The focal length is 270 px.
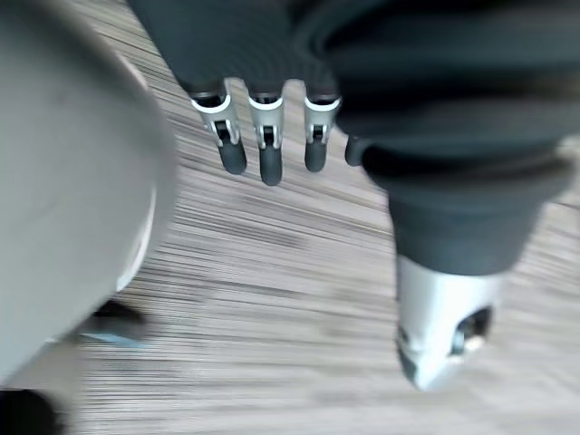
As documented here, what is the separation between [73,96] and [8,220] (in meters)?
0.06

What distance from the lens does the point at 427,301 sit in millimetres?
119

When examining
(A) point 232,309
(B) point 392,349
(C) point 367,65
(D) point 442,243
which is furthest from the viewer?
(B) point 392,349

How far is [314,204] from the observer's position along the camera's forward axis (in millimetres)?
668

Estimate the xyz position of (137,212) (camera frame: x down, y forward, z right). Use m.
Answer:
(-0.008, 0.176, -0.103)

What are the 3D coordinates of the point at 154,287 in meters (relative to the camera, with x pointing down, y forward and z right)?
(0.118, 0.519, -0.272)

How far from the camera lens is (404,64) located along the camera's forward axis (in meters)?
0.06

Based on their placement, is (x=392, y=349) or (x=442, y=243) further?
(x=392, y=349)

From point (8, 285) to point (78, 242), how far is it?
0.03 metres

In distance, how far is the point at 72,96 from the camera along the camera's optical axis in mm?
128

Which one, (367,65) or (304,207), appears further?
(304,207)

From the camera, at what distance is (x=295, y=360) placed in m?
0.65

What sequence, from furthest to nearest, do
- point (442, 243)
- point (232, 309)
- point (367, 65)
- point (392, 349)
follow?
point (392, 349)
point (232, 309)
point (442, 243)
point (367, 65)

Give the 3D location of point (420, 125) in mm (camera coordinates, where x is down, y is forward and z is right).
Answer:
(-24, 67, 30)

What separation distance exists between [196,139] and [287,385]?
22.96 inches

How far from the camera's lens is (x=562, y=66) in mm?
83

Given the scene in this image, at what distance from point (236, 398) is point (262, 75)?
2.188 feet

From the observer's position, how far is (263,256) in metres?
0.61

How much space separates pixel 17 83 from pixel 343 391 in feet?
2.63

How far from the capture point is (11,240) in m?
0.12

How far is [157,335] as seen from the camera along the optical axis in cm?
52.1

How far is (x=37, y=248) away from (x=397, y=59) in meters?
0.16

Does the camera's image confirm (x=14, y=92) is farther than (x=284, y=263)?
No
